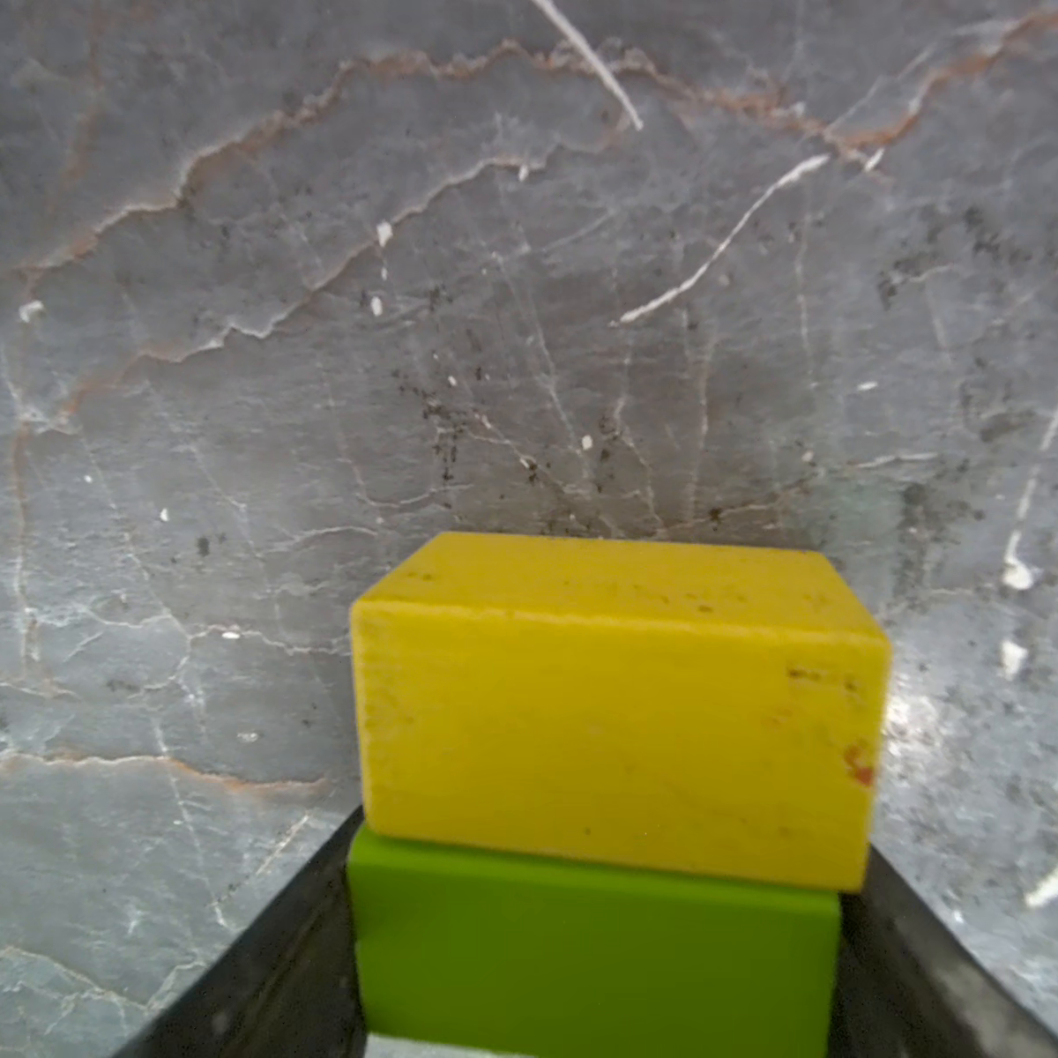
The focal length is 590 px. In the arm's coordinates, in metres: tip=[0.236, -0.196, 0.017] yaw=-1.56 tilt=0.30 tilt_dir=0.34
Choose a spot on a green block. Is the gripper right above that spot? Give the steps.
Green block: pixel (511, 953)
Spot straight below the gripper: (589, 839)
Gap right in the picture ≈ -0.007 m
Gap up in the picture ≈ 0.004 m
Picture right, in the arm's axes = (cos(yaw), sin(yaw)) = (cos(-1.56), sin(-1.56)) = (0.011, -1.000)
Picture up, in the arm's axes = (-sin(yaw), cos(yaw)) = (1.000, 0.011)
Move = gap right * picture right + gap up * picture up = -0.007 * (0.011, -1.000) + 0.004 * (1.000, 0.011) = (0.004, 0.007) m
New position = tip + move = (0.236, -0.196) + (0.004, 0.007) = (0.240, -0.189) m
Length of the move = sqrt(0.004^2 + 0.007^2) = 0.008 m
Lined up (within 0.02 m)? 0.008 < 0.02, so yes
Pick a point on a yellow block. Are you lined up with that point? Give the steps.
Yellow block: pixel (617, 699)
Spot straight below the gripper: (589, 839)
Gap right in the picture ≈ 0.005 m
Gap up in the picture ≈ 0.036 m
Picture right, in the arm's axes = (cos(yaw), sin(yaw)) = (cos(-1.56), sin(-1.56)) = (0.011, -1.000)
Picture up, in the arm's axes = (-sin(yaw), cos(yaw)) = (1.000, 0.011)
Move = gap right * picture right + gap up * picture up = 0.005 * (0.011, -1.000) + 0.036 * (1.000, 0.011) = (0.036, -0.005) m
New position = tip + move = (0.236, -0.196) + (0.036, -0.005) = (0.272, -0.201) m
Length of the move = sqrt(0.036^2 + (-0.005)^2) = 0.036 m
Lined up (within 0.02 m)? 0.036 >= 0.02, so no
